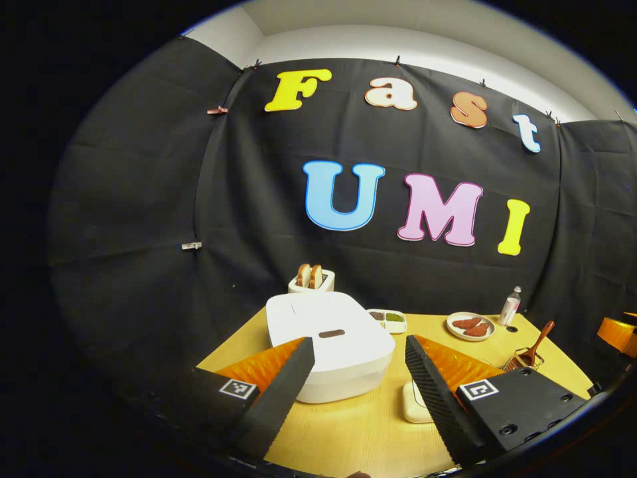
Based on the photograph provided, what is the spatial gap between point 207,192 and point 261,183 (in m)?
0.282

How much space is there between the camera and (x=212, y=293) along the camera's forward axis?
3.112 feet

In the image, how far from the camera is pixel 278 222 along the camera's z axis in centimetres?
91.6

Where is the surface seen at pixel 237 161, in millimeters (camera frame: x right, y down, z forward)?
(-392, -405, 888)

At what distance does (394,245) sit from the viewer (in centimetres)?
82.5

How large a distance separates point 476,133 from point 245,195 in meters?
1.084

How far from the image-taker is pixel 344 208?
855 millimetres

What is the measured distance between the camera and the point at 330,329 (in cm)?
39.3

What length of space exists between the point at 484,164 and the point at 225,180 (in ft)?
3.853

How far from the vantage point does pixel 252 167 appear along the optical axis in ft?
2.911

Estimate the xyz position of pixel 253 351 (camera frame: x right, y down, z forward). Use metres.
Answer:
(-0.207, 0.368, 0.525)

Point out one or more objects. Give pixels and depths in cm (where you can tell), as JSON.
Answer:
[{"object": "holder", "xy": [519, 363]}, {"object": "white rice cooker", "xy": [330, 348], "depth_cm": 32.8}]

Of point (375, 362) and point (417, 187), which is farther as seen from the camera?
point (417, 187)

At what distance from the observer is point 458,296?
0.773m

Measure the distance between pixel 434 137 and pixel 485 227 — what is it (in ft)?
1.617

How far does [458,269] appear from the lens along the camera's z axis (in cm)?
76.0

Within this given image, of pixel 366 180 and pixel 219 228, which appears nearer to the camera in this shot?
pixel 366 180

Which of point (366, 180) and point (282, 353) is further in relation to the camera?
point (366, 180)
